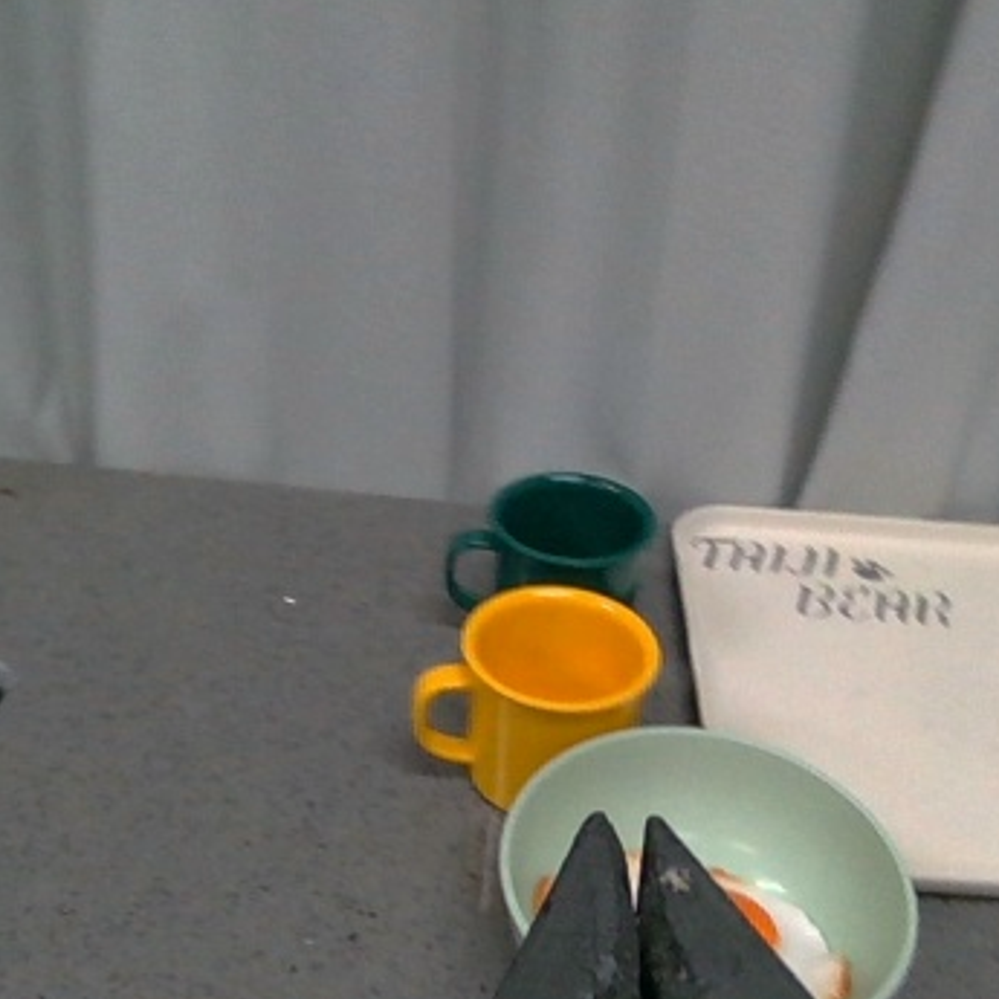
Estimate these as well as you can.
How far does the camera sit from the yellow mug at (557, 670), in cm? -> 48.1
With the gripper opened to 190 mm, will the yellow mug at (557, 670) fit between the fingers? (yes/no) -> yes
